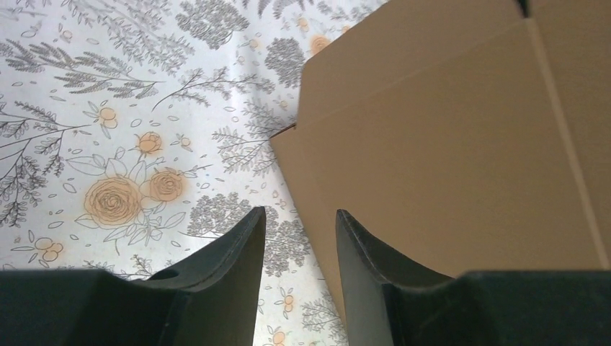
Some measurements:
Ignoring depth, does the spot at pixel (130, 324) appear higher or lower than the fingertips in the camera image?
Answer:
Lower
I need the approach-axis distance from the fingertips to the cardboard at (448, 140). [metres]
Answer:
0.051 m
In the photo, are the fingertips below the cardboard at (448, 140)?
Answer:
Yes
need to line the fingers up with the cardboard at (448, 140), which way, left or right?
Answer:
Right
